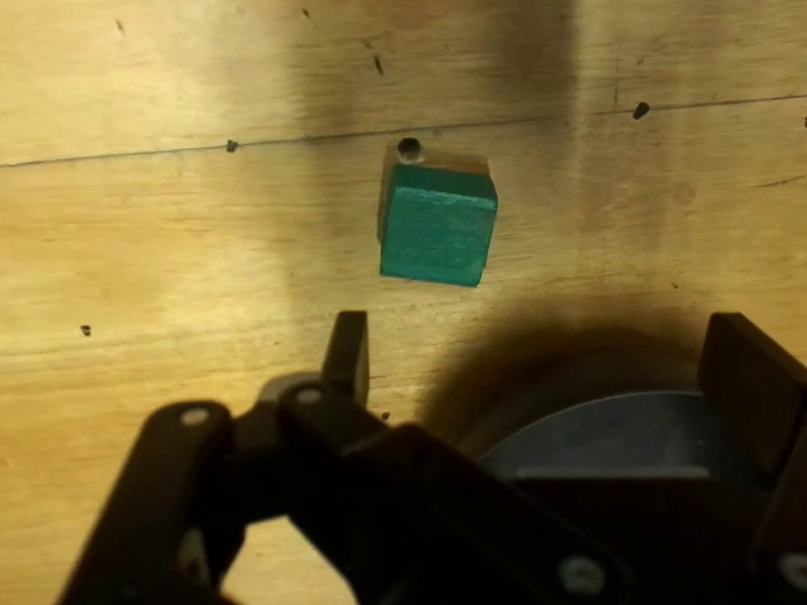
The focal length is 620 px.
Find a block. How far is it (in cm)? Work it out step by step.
Location: (439, 230)
Edge pixels: (380, 217), (492, 232)
Size in pixels = √((492 − 380)² + (232 − 217)²) = 113 px
True size ≈ 3.9 cm
Distance = focal length × true size / size in pixels = 620 × 3.9 / 113 = 21.4 cm
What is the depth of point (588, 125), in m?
0.231
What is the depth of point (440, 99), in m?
0.226
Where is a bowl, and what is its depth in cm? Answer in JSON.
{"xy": [609, 433], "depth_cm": 27.8}
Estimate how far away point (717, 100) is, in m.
0.228
